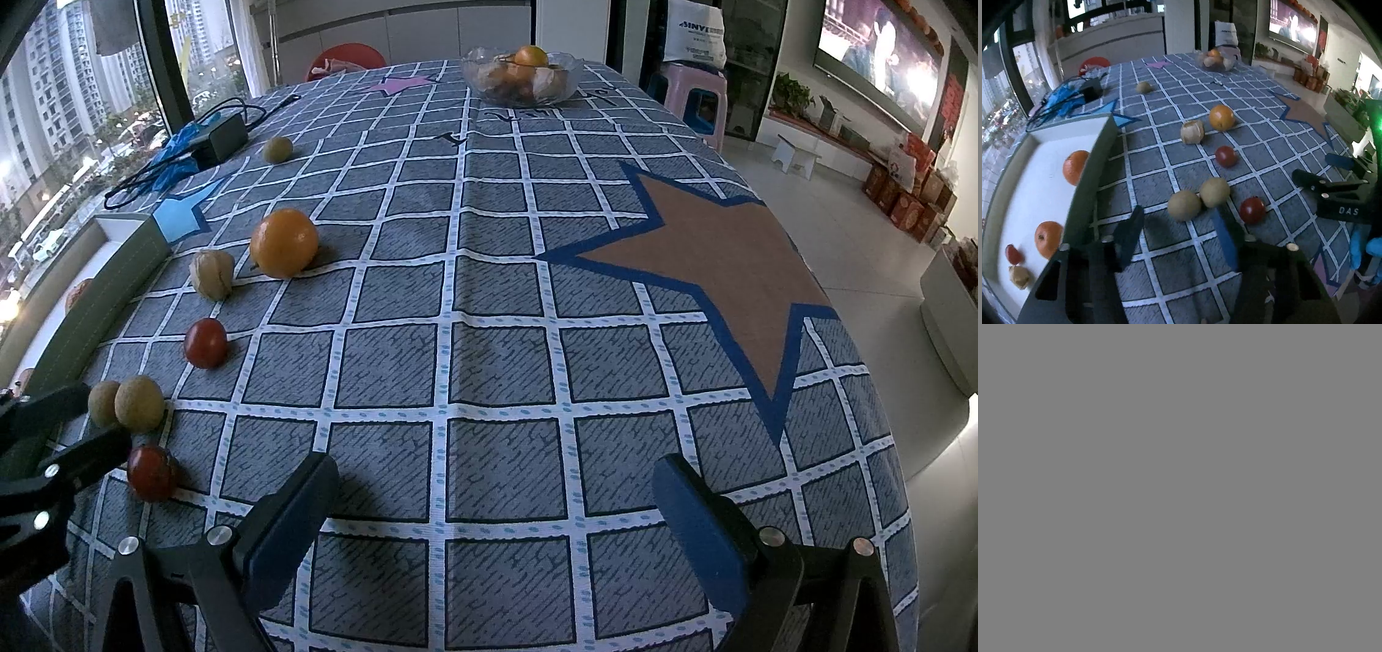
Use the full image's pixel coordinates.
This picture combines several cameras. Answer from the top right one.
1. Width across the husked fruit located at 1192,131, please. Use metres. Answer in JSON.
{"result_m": 0.027}
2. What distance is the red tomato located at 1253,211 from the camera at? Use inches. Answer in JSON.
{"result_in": 4.4}
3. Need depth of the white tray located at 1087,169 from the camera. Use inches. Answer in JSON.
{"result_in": 4.9}
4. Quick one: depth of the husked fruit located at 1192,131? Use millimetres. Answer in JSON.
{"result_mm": 165}
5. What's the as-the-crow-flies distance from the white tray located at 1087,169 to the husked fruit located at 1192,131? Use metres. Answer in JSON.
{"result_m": 0.115}
